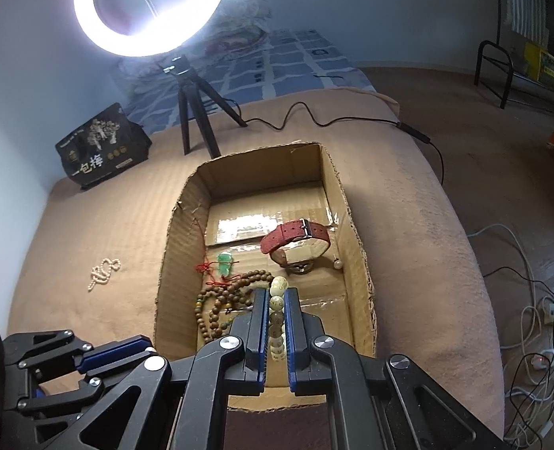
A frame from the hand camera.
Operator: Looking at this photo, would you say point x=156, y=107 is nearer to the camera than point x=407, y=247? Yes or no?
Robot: No
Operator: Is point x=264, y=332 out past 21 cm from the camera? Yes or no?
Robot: No
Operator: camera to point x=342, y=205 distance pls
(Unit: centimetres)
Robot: About 22.4 cm
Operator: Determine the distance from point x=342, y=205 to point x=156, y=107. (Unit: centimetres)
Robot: About 80.5 cm
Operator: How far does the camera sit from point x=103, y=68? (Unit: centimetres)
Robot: About 75.1 cm
